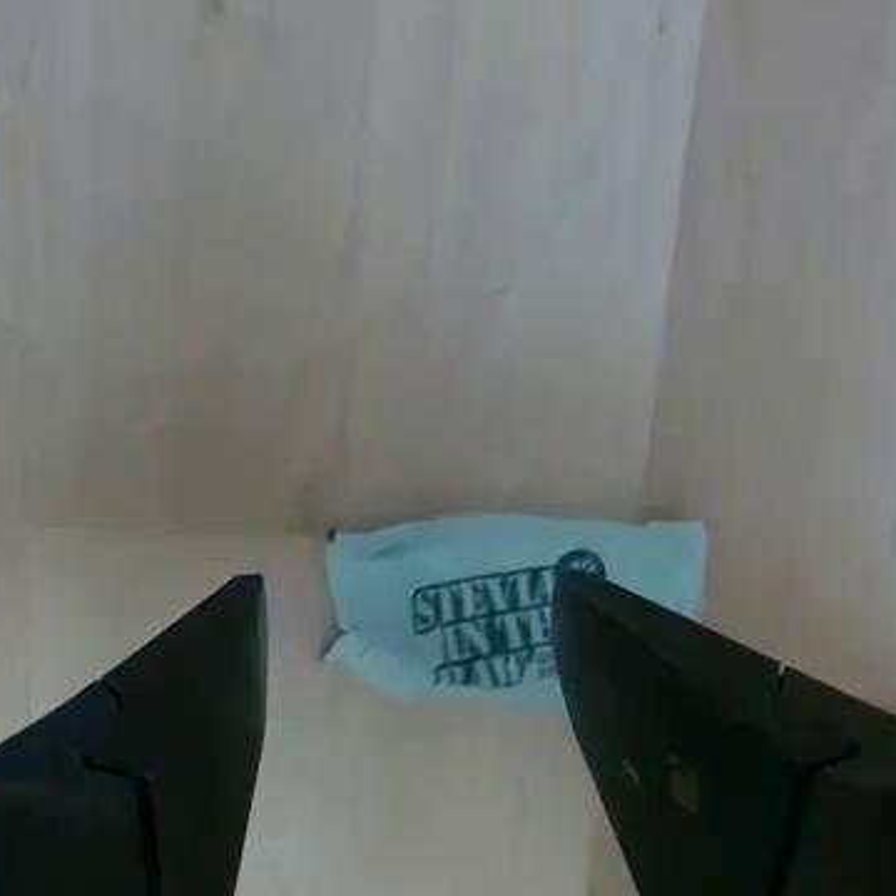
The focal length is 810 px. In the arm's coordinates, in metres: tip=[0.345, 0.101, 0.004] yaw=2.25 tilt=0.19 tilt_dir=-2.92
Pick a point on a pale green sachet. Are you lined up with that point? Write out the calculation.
Pale green sachet: pixel (518, 618)
Going straight down, the gripper lands at: (398, 583)
Error right in the picture: about 0.017 m
Error up in the picture: about -0.006 m
Picture right, in the arm's axes = (cos(yaw), sin(yaw)) = (cos(2.25), sin(2.25)) = (-0.628, 0.778)
Picture up, in the arm's axes = (-sin(yaw), cos(yaw)) = (-0.778, -0.628)
Move = error right * picture right + error up * picture up = 0.017 * (-0.628, 0.778) + (-0.006) * (-0.778, -0.628) = (-0.006, 0.017) m
New position = tip + move = (0.345, 0.101) + (-0.006, 0.017) = (0.339, 0.118) m
Length of the move = sqrt((-0.006)^2 + 0.017^2) = 0.018 m
Lined up (within 0.02 m)? 0.018 < 0.02, so yes
